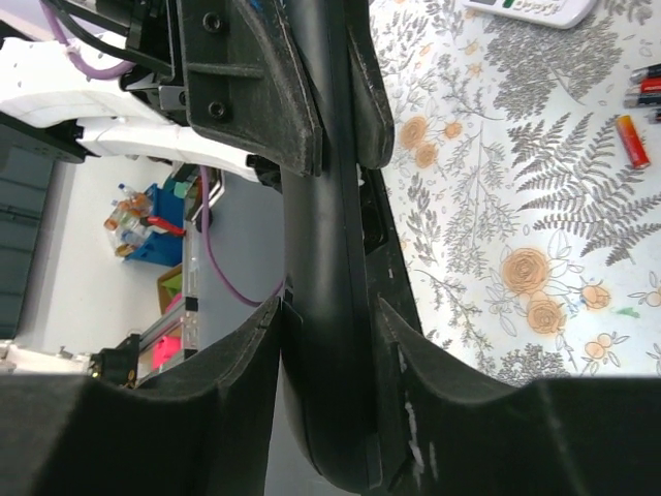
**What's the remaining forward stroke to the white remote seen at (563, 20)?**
About 28.9 cm along the axis.

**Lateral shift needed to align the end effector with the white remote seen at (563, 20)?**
Just about 19.7 cm right.

